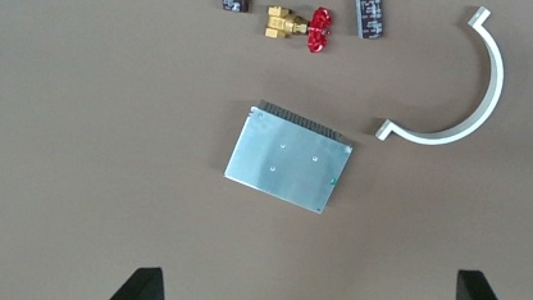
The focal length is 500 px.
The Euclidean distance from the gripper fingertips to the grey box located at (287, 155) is forty-four centimetres.
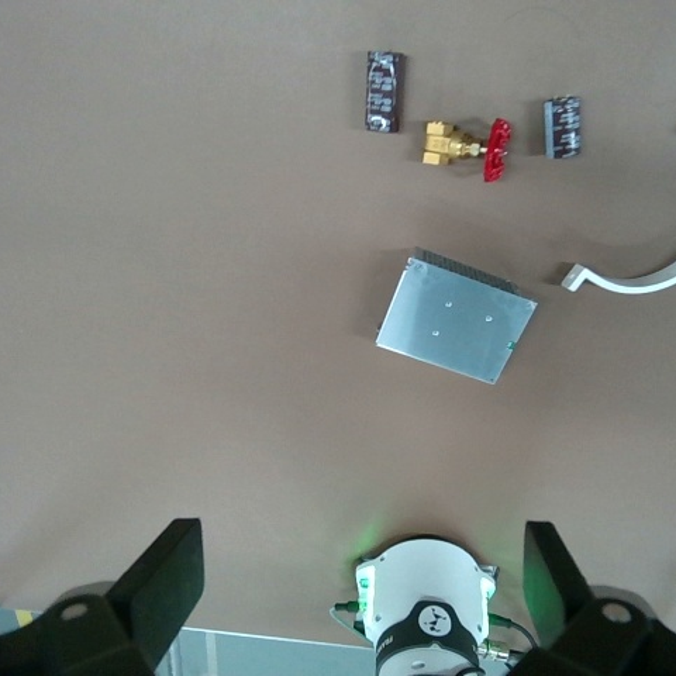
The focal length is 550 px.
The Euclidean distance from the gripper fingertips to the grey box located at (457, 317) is thirty-eight centimetres.
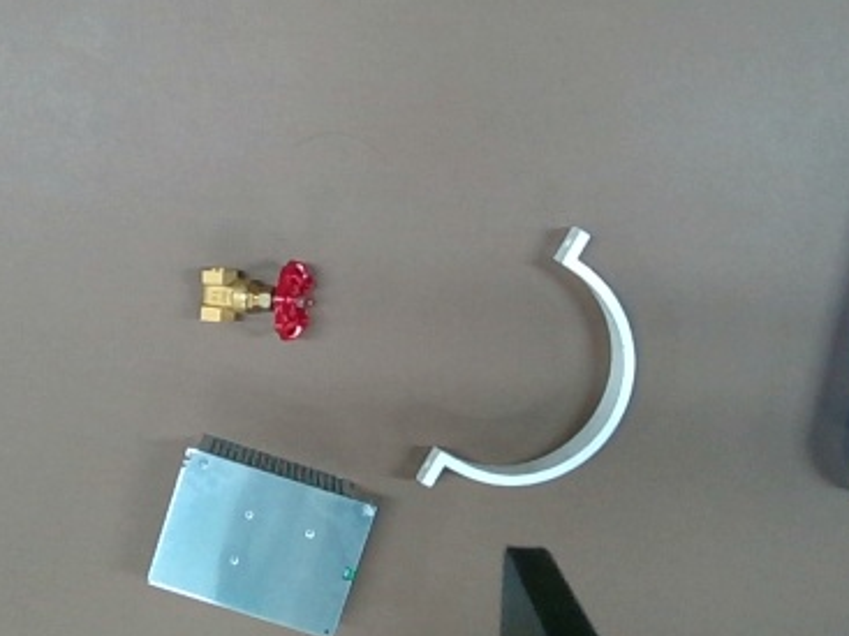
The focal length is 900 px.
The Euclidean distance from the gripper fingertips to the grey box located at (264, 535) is forty-four centimetres.
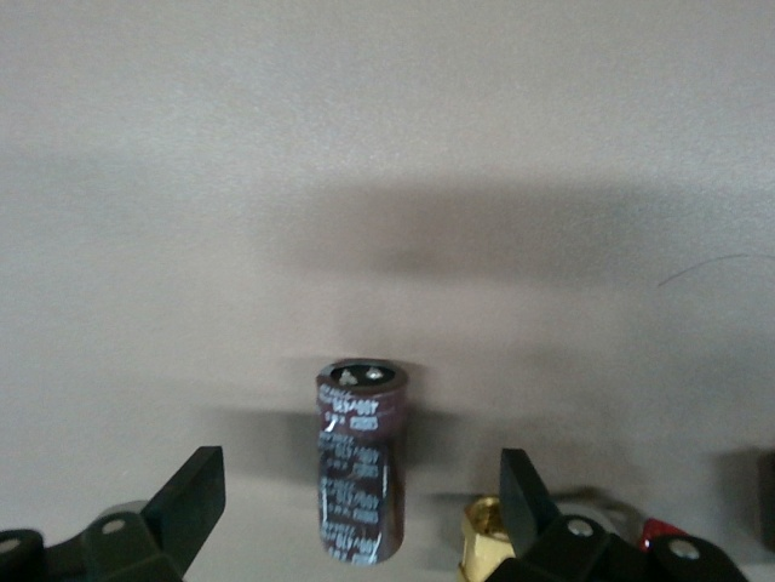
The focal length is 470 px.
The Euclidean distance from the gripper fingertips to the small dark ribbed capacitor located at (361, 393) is four centimetres.
